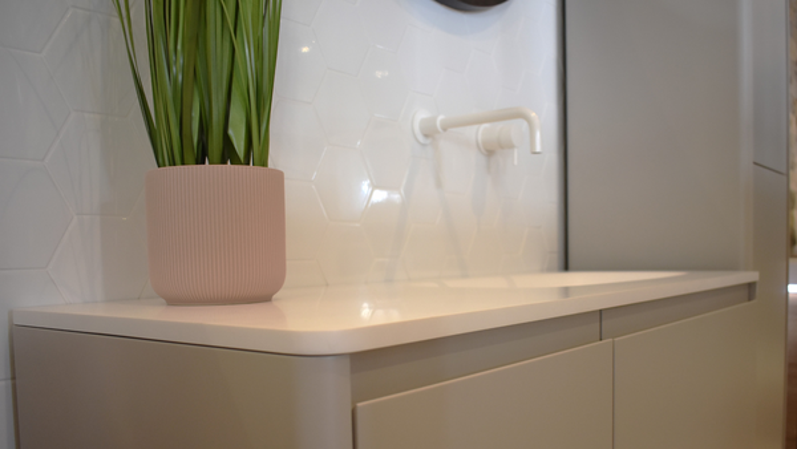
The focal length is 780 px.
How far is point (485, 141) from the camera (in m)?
1.373
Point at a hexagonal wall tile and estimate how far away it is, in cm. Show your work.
Pixel: (92, 64)
Edges: (69, 9), (114, 114)
Apparent size = √((114 − 69)² + (114 − 9)²) = 114 px
Real size ≈ 13.0 cm
Distance from the camera = focal length × real size ÷ apparent size = 780 × 13.0 ÷ 114 = 88.9 cm
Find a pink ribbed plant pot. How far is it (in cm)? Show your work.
Pixel: (215, 233)
Edges: (152, 170), (275, 292)
Apparent size = √((275 − 152)² + (292 − 170)²) = 173 px
Real size ≈ 17.4 cm
Distance from the camera = focal length × real size ÷ apparent size = 780 × 17.4 ÷ 173 = 78.5 cm
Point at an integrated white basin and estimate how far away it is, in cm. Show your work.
Pixel: (558, 279)
Edges: (444, 284), (683, 274)
Apparent size = √((683 − 444)² + (284 − 274)²) = 239 px
Real size ≈ 39.5 cm
Distance from the camera = focal length × real size ÷ apparent size = 780 × 39.5 ÷ 239 = 128.9 cm
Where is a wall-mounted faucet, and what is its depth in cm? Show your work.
Pixel: (485, 130)
Edges: (412, 124), (538, 130)
Apparent size = √((538 − 412)² + (130 − 124)²) = 126 px
Real size ≈ 20.6 cm
Distance from the camera = focal length × real size ÷ apparent size = 780 × 20.6 ÷ 126 = 127.5 cm
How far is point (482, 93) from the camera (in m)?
1.417
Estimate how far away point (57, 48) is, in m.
0.861
